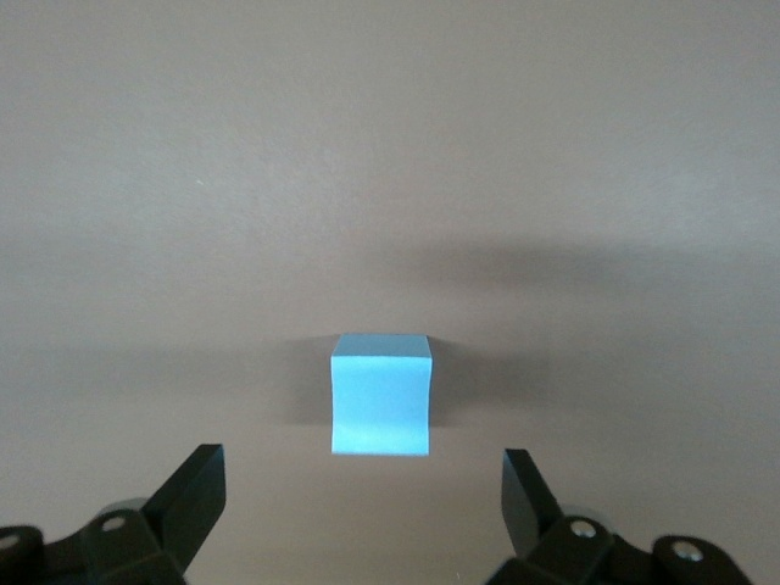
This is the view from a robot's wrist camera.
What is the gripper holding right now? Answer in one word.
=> Nothing
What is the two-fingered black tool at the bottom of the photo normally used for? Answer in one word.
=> Grasping
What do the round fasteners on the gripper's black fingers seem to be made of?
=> Shiny metal
The small light blue block located at (382, 393) less wide than 10 centimetres? True or false?
=> true
